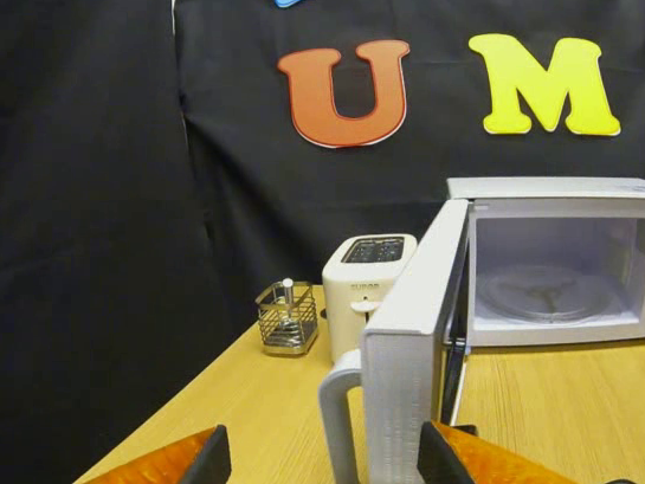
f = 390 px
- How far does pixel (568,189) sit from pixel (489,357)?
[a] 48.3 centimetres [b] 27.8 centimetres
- [b] 27.8 centimetres
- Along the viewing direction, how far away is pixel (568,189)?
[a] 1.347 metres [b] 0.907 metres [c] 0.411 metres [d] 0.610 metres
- [c] 0.411 metres
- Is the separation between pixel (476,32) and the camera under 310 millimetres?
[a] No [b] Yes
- [a] No
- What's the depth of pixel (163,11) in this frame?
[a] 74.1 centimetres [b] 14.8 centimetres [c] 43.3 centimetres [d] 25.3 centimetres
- [a] 74.1 centimetres
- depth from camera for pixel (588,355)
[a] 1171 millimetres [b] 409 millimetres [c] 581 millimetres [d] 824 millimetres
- [b] 409 millimetres
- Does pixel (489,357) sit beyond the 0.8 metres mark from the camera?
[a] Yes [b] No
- [b] No
